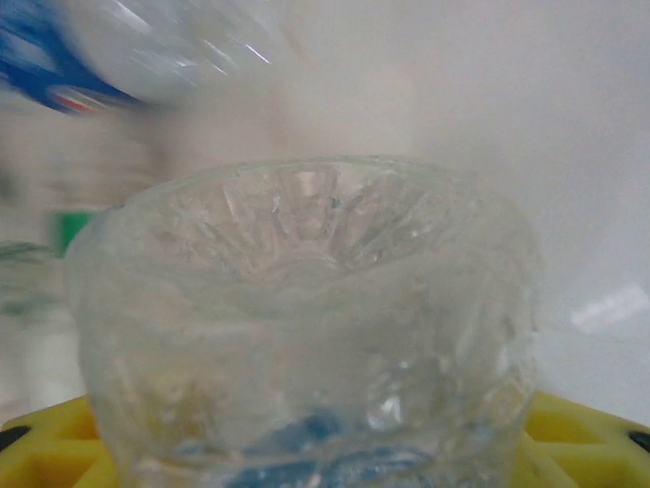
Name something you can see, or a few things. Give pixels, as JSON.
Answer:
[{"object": "clear bottle", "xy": [306, 325]}]

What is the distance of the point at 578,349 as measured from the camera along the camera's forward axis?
0.145 meters

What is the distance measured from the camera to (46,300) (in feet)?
0.709

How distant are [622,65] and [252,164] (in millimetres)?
135

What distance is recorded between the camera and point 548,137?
5.35 inches

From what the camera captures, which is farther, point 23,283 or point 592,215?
point 23,283

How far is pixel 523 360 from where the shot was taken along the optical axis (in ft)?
0.486

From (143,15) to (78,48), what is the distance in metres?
0.063

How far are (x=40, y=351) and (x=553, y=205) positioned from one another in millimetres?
274

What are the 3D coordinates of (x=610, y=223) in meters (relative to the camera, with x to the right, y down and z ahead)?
(0.098, -0.007, 0.135)

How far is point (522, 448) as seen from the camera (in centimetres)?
5.9

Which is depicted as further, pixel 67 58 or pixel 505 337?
pixel 505 337

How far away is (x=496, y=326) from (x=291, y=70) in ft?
0.411

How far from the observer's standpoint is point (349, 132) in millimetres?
156

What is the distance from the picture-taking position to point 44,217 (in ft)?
0.694

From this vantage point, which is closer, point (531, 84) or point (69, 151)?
point (531, 84)

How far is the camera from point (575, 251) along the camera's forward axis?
140 millimetres

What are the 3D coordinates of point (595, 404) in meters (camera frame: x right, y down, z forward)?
(0.101, 0.059, 0.147)
